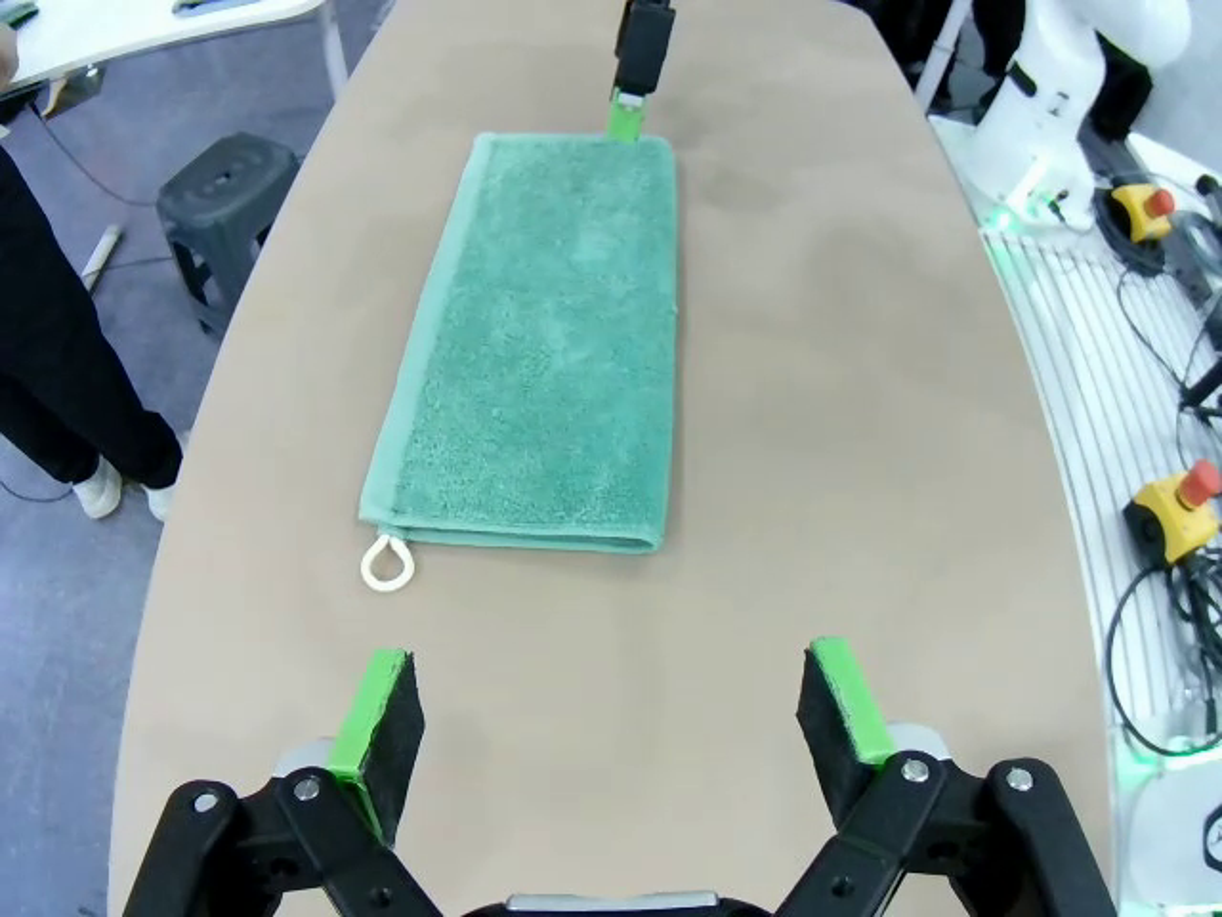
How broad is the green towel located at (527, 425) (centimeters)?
About 17.2 centimeters, judging by the image.
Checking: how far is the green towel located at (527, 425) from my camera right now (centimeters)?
Close to 40.6 centimeters.
